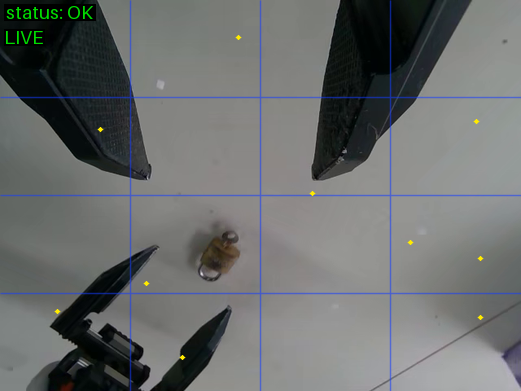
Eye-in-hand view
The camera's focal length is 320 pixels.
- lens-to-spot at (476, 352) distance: 26.9cm.
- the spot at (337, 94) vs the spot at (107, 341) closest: The spot at (337, 94).
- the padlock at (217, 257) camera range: 23.7cm.
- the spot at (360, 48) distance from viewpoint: 6.2cm.
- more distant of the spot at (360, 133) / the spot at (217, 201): The spot at (217, 201).
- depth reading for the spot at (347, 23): 6.8cm.
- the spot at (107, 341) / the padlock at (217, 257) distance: 8.9cm.
